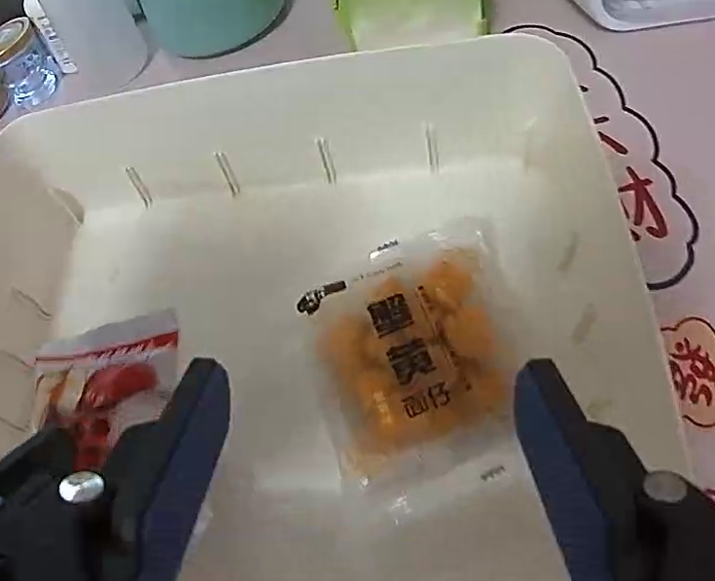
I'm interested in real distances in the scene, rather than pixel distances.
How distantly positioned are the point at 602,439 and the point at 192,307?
26.1 cm

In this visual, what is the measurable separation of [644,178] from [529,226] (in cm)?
7.9

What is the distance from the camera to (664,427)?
0.170m

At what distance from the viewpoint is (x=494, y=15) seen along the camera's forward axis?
39.7 cm

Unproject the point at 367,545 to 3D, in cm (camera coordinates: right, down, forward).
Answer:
(0.4, 11.0, 23.9)

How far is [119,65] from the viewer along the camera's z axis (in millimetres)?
421

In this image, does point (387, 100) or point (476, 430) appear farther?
point (387, 100)

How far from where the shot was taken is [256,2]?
0.402 meters

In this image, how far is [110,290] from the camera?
330mm

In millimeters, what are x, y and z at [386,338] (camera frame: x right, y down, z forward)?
(12, 20, 242)

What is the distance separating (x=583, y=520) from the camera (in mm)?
82

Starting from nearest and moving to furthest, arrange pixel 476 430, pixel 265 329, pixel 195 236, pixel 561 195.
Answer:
pixel 476 430
pixel 561 195
pixel 265 329
pixel 195 236

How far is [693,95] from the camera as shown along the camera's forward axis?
1.090 ft

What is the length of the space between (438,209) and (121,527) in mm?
267

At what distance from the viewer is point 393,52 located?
264mm

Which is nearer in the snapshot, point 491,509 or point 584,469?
point 584,469

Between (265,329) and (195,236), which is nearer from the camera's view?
(265,329)

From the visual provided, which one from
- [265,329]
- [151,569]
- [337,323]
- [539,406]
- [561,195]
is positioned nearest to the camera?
[151,569]

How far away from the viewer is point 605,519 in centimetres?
7.5

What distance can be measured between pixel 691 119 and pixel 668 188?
6.3 cm

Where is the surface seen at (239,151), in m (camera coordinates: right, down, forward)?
(-0.066, -0.076, 0.319)

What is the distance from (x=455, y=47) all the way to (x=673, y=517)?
0.787 feet

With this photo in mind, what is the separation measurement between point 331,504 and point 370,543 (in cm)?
2.5
